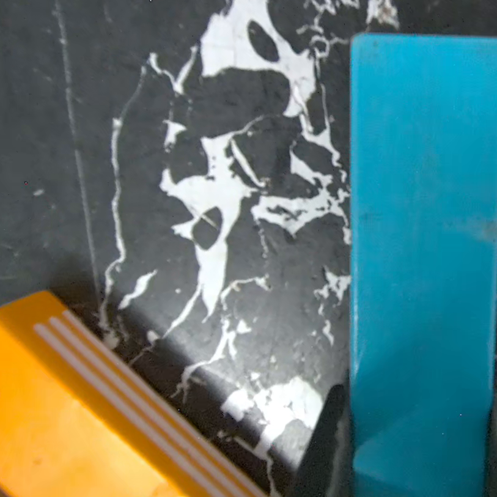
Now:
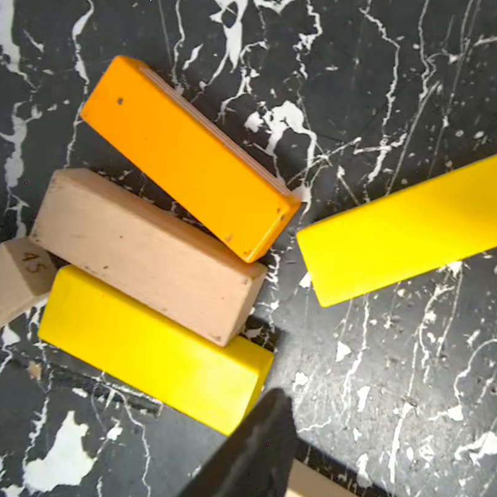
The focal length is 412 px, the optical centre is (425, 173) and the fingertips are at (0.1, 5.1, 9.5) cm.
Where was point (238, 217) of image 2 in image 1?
out of view
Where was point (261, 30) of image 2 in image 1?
[260, 260]
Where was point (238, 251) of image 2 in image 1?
out of view
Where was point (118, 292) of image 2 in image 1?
out of view
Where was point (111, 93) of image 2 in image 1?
out of view
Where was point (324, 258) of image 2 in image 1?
out of view
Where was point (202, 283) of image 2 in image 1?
out of view
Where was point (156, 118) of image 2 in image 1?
[55, 431]
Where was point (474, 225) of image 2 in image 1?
out of view
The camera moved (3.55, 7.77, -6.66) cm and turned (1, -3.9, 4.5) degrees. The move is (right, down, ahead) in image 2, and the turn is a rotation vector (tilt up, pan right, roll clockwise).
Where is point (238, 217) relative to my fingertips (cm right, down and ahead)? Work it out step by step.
Match in image 1: out of view, so can't triangulate
Estimated depth ≈ 15.7 cm
Right of the camera = (x − centre x) × depth / focal length = (238 − 425) × 15.7 / 412 = -7.1 cm
Down from the camera = (y − centre y) × depth / focal length = (217 − 173) × 15.7 / 412 = 1.7 cm
Offset = (right, down, depth) − fingertips = (-7.1, 1.7, 15.7) − (0.1, 5.1, 9.5) = (-7.2, -3.4, 6.2) cm
Between the fingers? no
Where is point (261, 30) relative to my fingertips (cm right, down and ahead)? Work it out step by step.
Match in image 1: (260, 260)
Lens distortion: small
Corrected for the turn = (260, 260) rotated by (-1, 3.9, -4.5) degrees = (298, 277)
Shift in y = 277 − 30 = 247 px
Pixels from centre = 277 − 173 = 104 px
Depth = (focal length × move down − pixels from centre × move ahead) / shift = (412 × 7.77 − 104 × (-6.66)) / 247 = (3201.24 − (-692.64)) / 247 = 3893.88 / 247 = 15.8 cm
Right of the camera ≈ -6.2 cm
Down from the camera ≈ -5.1 cm
Offset = (right, down, depth) − fingertips = (-6.2, -5.1, 15.8) − (0.1, 5.1, 9.5) = (-6.3, -10.2, 6.3) cm
Between the fingers? no
